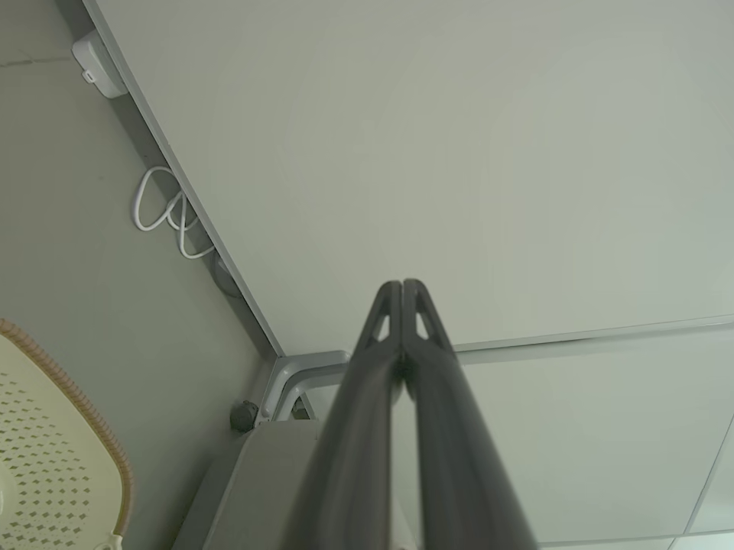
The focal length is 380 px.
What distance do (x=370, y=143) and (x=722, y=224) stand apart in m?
0.68

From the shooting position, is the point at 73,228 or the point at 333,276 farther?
the point at 333,276

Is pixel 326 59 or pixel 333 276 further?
pixel 333 276

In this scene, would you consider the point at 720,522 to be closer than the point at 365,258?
No

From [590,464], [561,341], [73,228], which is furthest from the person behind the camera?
[590,464]

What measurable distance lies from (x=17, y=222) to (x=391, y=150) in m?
0.53

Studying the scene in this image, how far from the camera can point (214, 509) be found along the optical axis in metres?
0.69

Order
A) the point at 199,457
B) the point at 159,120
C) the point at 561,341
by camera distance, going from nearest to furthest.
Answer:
the point at 159,120, the point at 199,457, the point at 561,341

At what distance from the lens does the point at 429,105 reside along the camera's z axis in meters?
0.57

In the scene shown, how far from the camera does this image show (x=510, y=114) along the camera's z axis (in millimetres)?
562

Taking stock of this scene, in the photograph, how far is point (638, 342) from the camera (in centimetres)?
77.9

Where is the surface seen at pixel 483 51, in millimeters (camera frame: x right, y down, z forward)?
(173, -334, 519)

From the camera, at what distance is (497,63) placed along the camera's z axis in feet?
1.72

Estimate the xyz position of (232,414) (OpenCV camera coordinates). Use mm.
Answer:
(-284, 297, 836)

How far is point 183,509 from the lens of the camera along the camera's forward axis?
675 mm

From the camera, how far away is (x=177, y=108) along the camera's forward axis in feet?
2.09

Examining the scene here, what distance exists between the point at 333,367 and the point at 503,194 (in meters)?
0.59

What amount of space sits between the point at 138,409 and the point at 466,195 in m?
0.65

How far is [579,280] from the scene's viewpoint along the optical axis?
71.7 cm

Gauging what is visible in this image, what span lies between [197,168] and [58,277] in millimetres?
271

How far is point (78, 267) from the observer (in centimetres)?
58.5

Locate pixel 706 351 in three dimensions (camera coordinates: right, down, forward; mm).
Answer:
(798, 184, 766)

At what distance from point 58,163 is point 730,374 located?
4.683 ft
